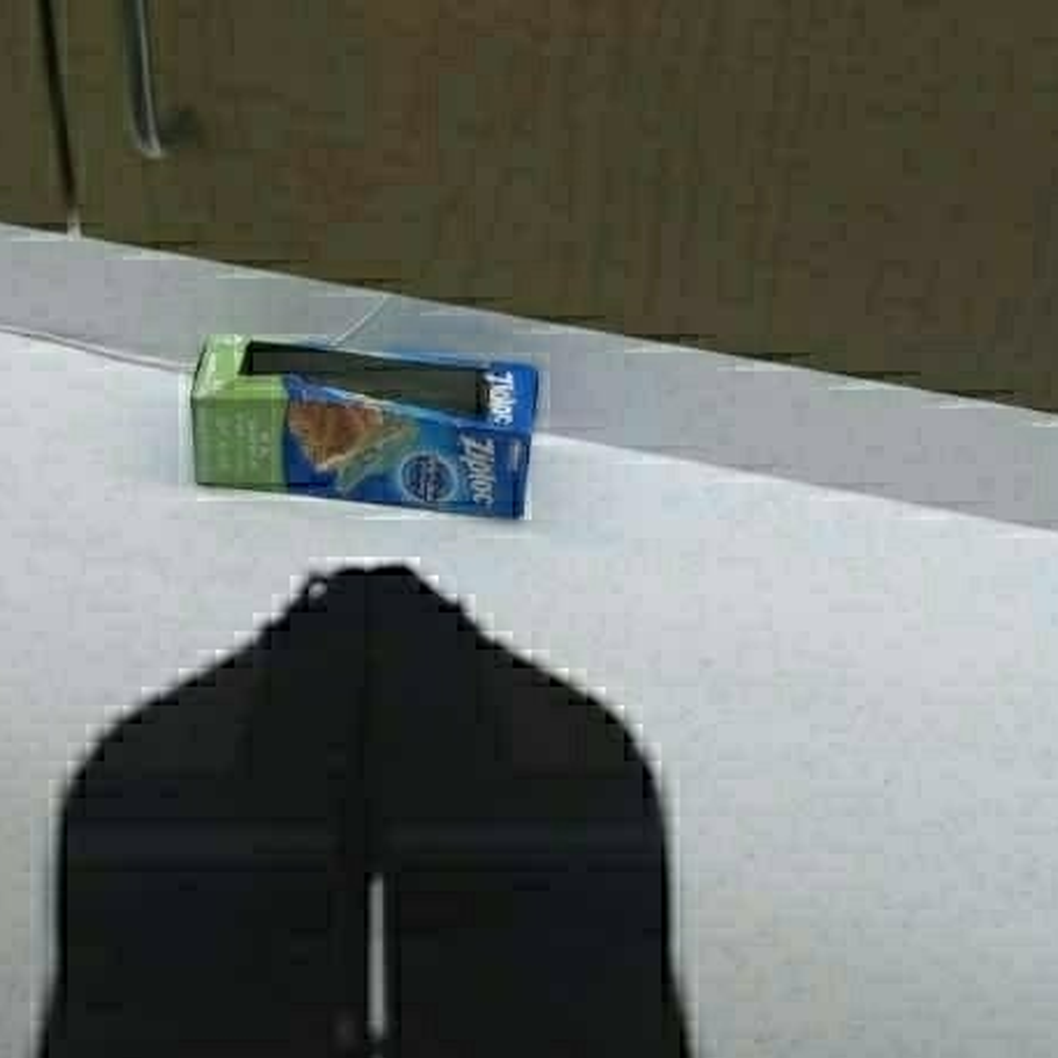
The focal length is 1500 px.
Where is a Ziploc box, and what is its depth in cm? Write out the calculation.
Position in the image: (305, 418)
Edge pixels: (192, 407), (531, 442)
Size in pixels = sqrt((531 - 192)^2 + (442 - 407)^2) = 341 px
True size: about 16.8 cm
Distance from the camera = focal length * true size / size in pixels = 1500 * 16.8 / 341 = 73.9 cm
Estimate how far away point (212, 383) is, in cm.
74.0
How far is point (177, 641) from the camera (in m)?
0.701
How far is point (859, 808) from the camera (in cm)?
65.2
